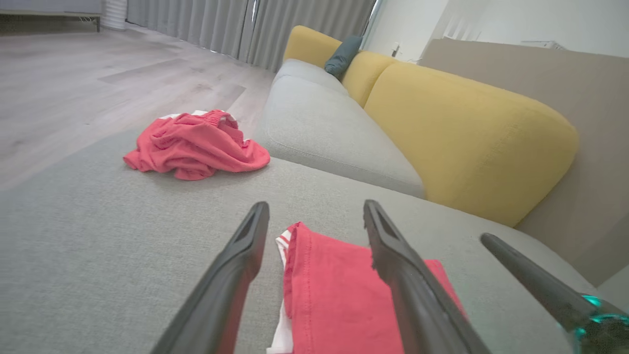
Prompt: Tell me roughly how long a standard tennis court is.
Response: A standard tennis court is about 23.8 metres (78 feet) long.

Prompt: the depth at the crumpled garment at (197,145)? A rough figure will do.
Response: 31 cm

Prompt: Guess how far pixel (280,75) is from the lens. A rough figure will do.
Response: 160 cm

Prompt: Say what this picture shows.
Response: It shows a robot gripper above a grey and yellow sofa with one folded and one crumpled red piece of clothing on it.

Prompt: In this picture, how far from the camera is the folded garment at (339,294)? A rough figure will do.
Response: 22 cm

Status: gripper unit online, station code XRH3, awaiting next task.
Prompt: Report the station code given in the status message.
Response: XRH3

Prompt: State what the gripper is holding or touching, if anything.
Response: It doesn't appear to be holding anything, though its open fingers are over the folded red fabric.

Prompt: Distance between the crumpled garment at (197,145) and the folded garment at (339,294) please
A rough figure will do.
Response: 25 cm

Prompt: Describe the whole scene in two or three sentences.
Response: A grey sofa with yellow back cushions stands in a room with a pale wood-look floor and grey curtains. A crumpled red garment and a neatly folded red piece of fabric with some white lie on the grey seat. Dark gripper fingers reach in from the bottom of the view.

